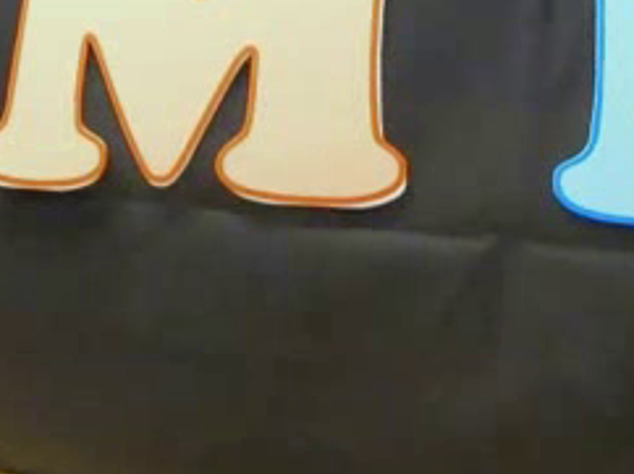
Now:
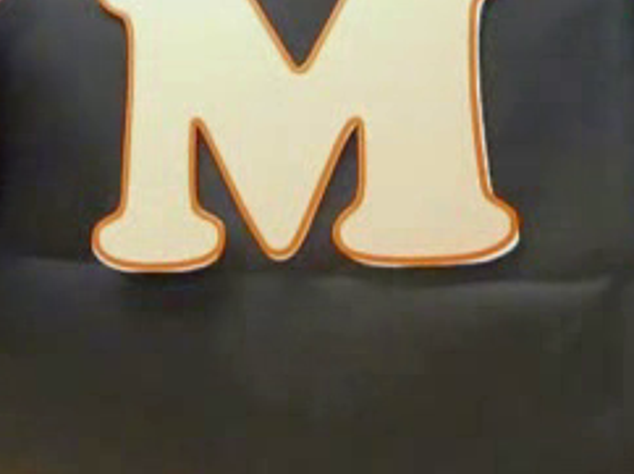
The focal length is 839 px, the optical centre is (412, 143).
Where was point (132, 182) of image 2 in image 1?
[17, 94]
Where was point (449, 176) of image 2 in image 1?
[341, 116]
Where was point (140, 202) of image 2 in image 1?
[23, 116]
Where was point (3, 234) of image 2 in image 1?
out of view
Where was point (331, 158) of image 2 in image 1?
[222, 86]
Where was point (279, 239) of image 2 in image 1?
[160, 165]
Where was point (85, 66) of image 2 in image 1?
out of view
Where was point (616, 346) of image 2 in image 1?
[494, 308]
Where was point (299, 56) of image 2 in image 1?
out of view
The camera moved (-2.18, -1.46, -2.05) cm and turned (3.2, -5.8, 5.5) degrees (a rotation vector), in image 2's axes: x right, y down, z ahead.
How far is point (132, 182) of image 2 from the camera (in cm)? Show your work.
Match in image 1: (17, 94)
Lens distortion: too large to triangulate
Depth ≈ 69.5 cm
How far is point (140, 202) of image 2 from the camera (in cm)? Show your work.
Match in image 1: (23, 116)
Lens distortion: too large to triangulate
Depth ≈ 69.3 cm
